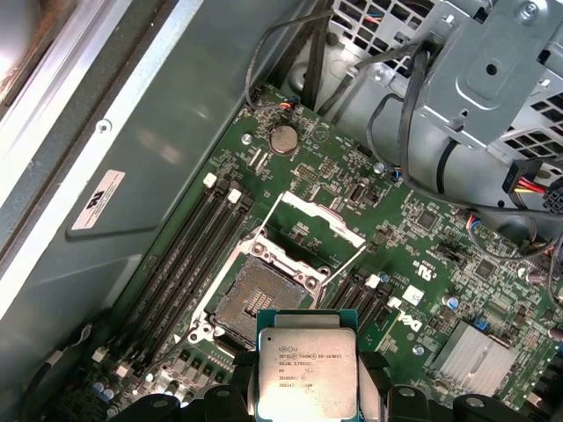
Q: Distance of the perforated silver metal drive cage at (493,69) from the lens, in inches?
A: 7.0
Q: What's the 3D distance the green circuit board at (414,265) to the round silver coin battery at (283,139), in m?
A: 0.136
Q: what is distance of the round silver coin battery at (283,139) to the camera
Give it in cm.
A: 25.6
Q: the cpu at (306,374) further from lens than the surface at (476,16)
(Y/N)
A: N
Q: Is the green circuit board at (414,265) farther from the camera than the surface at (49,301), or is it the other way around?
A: green circuit board at (414,265)
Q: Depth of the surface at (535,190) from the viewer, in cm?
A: 21.9
